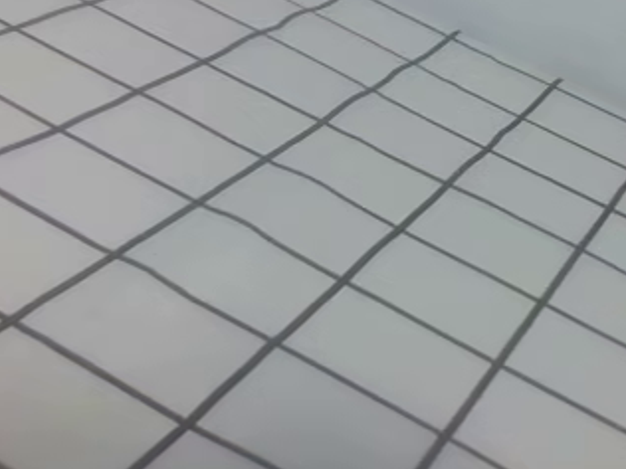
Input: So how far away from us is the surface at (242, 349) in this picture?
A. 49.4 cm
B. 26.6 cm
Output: B
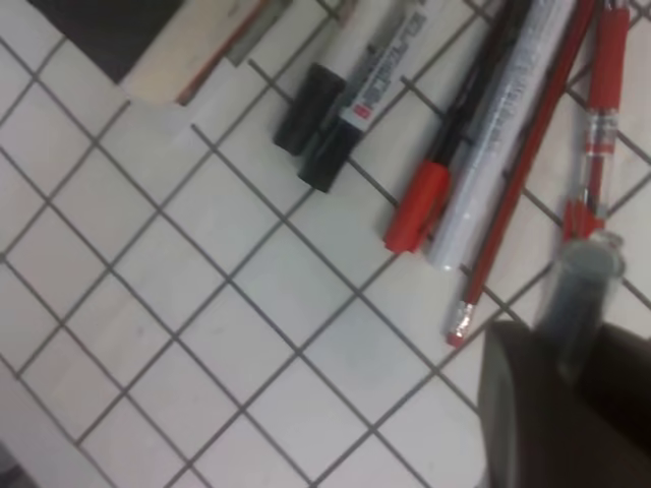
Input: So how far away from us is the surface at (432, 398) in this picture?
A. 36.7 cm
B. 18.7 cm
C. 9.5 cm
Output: A
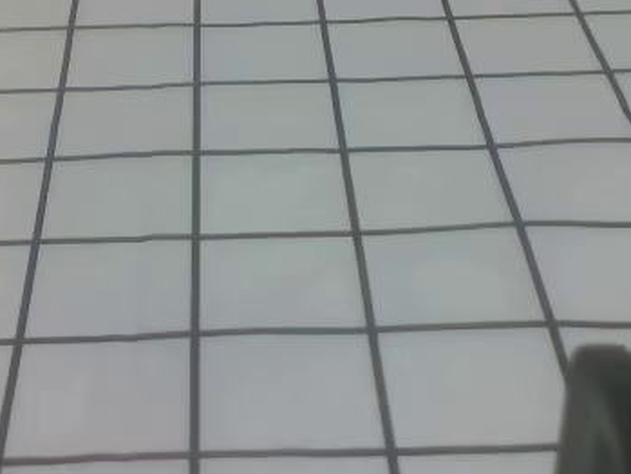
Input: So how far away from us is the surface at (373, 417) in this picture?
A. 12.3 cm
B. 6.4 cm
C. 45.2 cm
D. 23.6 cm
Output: D
